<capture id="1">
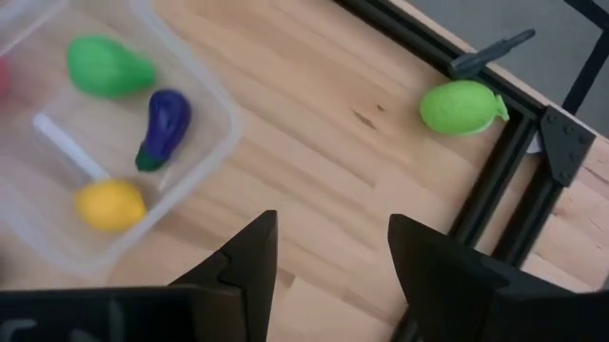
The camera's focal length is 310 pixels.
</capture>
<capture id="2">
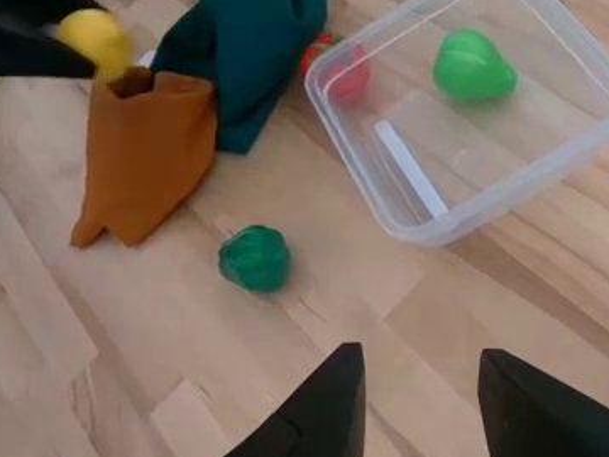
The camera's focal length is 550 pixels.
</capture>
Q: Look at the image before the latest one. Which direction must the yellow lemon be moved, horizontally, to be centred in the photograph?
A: right
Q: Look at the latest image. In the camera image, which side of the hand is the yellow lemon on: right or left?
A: left
